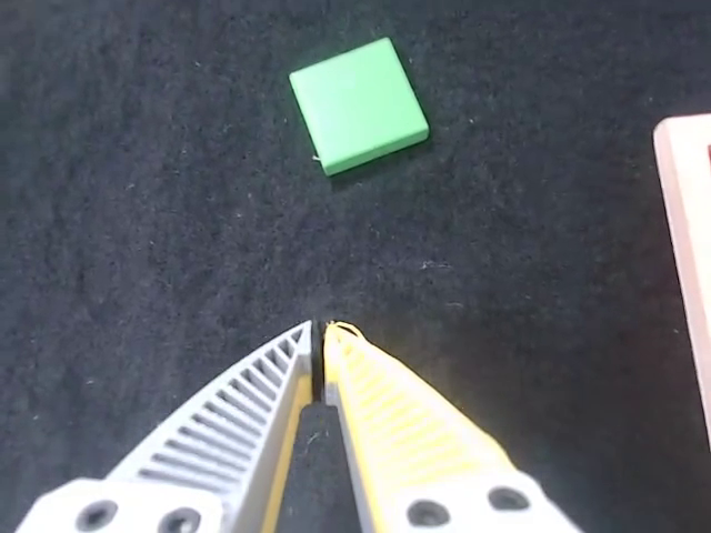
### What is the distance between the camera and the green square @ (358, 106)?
157 mm

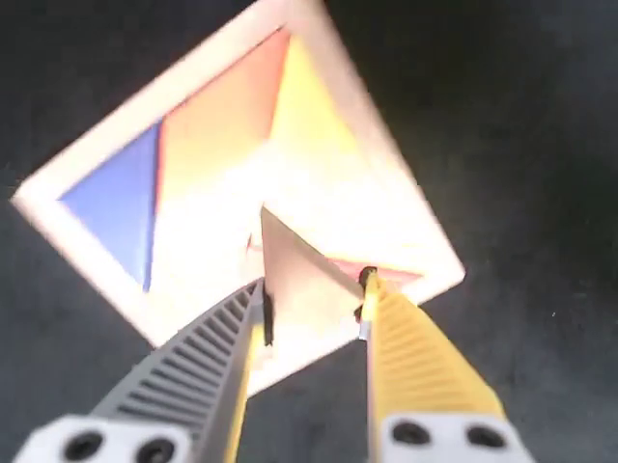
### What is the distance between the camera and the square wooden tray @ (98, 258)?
164 mm

